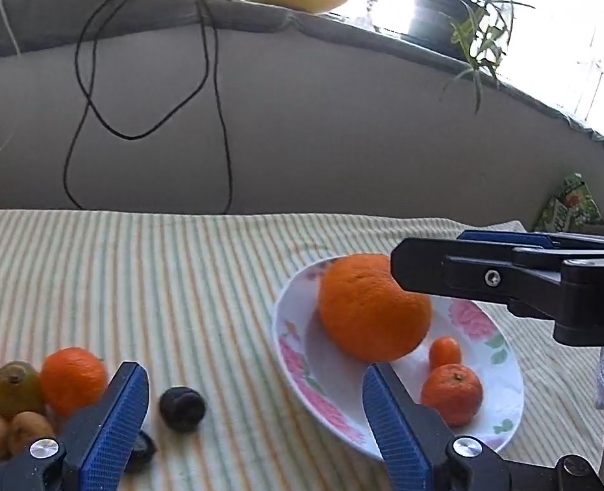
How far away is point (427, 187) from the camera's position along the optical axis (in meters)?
0.686

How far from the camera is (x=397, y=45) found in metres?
0.514

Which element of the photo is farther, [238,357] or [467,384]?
[238,357]

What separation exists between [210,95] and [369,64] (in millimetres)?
227

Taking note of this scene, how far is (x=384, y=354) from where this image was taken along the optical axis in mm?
227

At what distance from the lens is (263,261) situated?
0.319 m

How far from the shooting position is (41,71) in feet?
1.220

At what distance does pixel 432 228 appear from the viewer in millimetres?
435

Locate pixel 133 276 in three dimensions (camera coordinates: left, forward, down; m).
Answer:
(0.119, 0.264, 0.022)

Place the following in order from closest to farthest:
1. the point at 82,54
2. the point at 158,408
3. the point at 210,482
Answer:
the point at 210,482 → the point at 158,408 → the point at 82,54

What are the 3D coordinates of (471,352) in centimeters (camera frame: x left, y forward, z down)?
(-12.5, 26.5, 7.6)

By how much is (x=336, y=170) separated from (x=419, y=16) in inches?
12.49

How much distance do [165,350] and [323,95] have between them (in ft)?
1.384

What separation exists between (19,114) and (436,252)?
1.648 ft

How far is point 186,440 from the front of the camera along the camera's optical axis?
18.0 centimetres

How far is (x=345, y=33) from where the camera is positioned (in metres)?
0.483

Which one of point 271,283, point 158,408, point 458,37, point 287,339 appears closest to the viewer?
point 158,408

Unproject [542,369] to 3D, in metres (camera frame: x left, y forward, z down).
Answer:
(-0.214, 0.291, 0.103)

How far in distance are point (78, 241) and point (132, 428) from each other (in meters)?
0.229

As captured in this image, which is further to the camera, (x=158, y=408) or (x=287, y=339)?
(x=287, y=339)

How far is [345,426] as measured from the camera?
0.602ft

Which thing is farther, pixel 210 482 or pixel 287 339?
pixel 287 339

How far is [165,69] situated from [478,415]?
474 millimetres
